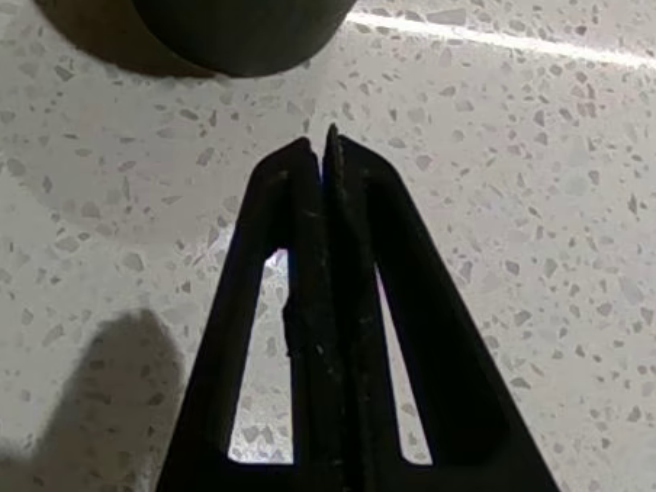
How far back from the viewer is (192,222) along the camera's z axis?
8.90 inches

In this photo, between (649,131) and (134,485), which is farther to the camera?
(649,131)

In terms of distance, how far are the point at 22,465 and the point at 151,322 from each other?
0.042 meters

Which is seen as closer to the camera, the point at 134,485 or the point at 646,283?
the point at 134,485

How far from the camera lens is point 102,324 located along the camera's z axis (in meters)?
0.213

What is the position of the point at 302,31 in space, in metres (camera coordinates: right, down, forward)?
(-0.006, -0.051, 0.221)

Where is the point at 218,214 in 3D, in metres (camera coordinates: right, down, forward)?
(-0.027, -0.008, 0.228)

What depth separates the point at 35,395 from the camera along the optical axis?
205 mm

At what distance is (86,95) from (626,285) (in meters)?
0.146

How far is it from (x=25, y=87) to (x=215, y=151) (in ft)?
0.162

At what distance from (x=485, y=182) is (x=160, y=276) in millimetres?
88

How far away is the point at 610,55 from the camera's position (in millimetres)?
272

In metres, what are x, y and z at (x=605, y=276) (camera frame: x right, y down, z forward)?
(0.070, 0.008, 0.249)

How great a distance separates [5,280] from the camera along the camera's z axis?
21.1 centimetres

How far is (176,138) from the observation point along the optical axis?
232 millimetres

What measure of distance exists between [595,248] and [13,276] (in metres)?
0.146

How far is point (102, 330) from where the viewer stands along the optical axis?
0.213 metres

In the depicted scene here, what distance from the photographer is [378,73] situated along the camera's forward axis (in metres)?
0.251

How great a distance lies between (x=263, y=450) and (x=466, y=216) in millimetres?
80

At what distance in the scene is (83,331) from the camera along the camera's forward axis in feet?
0.695
